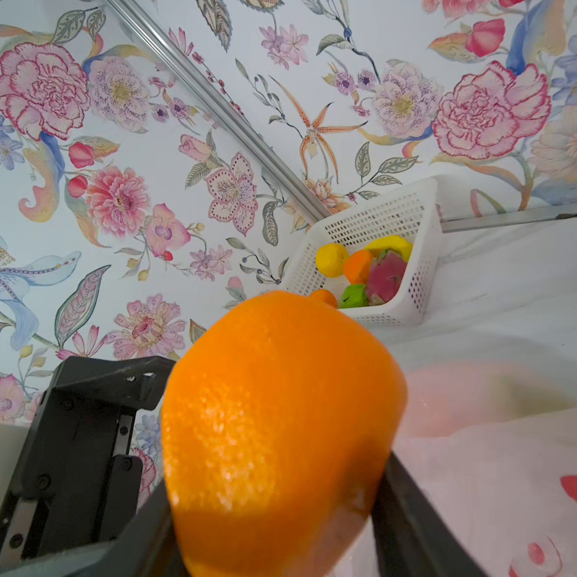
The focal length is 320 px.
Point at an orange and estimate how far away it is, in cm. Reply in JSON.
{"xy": [283, 415], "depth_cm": 7.0}
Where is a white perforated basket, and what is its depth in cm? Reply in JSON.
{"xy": [402, 213], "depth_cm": 63.4}
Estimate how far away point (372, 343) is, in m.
0.087
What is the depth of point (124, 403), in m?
0.206
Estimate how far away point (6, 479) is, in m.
0.171
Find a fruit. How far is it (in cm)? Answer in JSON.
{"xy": [331, 256], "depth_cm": 73.2}
